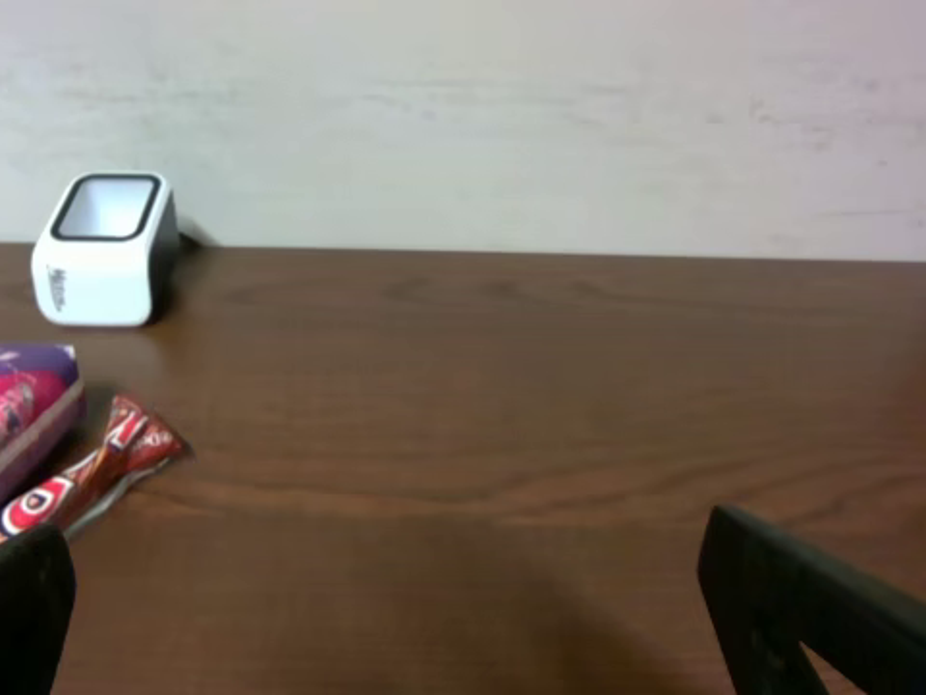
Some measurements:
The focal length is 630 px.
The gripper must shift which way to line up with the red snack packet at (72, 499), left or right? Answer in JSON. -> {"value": "left"}
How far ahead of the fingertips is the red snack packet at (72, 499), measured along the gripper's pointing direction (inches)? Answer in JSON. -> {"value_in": 6.6}
